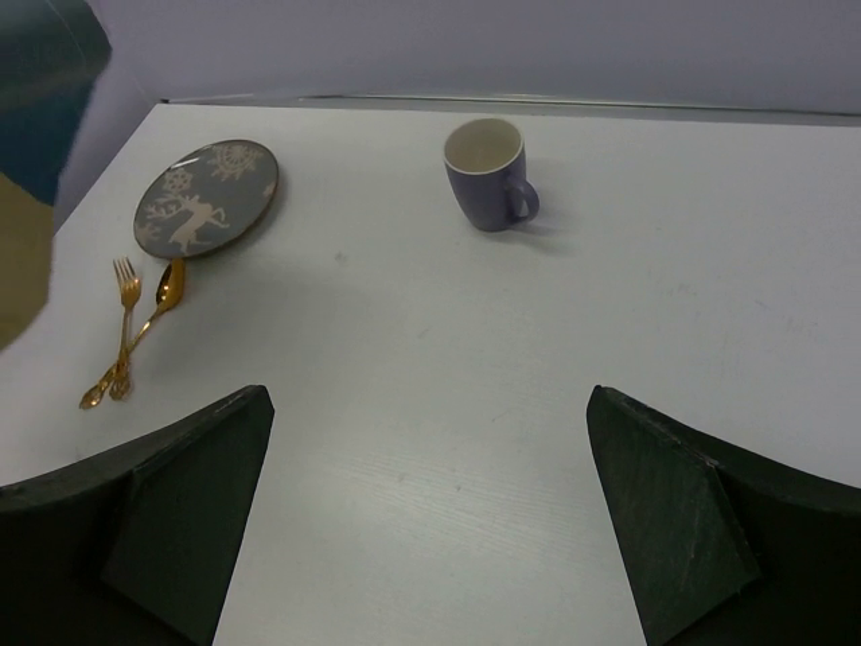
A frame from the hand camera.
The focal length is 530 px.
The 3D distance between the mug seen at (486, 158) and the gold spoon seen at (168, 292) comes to forty-one centimetres.
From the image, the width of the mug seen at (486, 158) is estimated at seven centimetres.
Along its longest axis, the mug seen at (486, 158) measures eleven centimetres.
